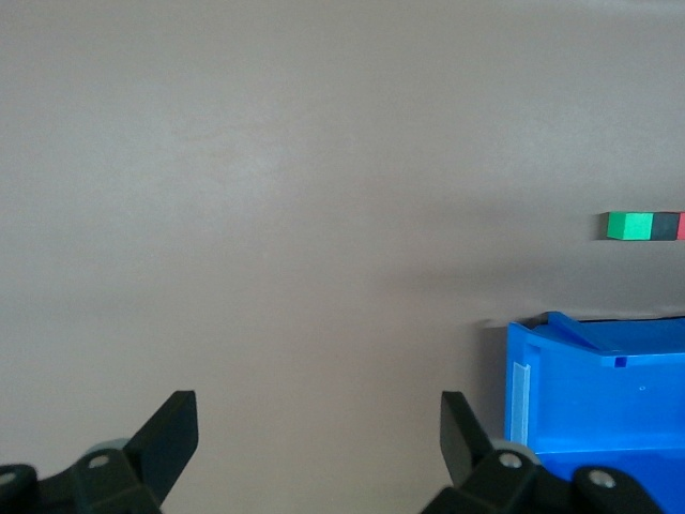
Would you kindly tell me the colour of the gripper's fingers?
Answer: They are black.
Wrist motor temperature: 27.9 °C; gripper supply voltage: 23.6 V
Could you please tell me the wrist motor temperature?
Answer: 27.9 °C
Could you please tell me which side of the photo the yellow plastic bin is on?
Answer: The plastic bin is actually blue, and it is on the right side of the photo.
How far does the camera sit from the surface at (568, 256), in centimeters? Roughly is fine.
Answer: Somewhere near 57 cm.
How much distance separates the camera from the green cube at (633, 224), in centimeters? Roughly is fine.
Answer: Looks like 53 cm.
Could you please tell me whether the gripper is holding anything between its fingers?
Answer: No, it isn't.
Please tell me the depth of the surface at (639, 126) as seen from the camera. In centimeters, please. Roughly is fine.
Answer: Roughly 54 cm.
